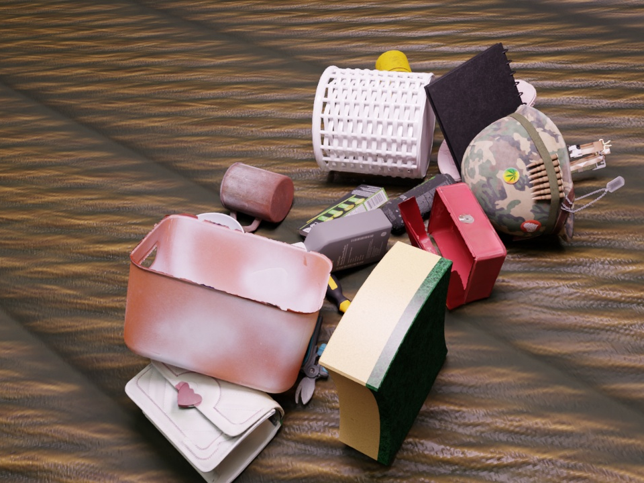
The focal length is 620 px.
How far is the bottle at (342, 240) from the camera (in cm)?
99.0
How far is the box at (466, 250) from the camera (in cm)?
96.0
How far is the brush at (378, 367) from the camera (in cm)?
79.4
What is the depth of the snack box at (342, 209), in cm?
107.0
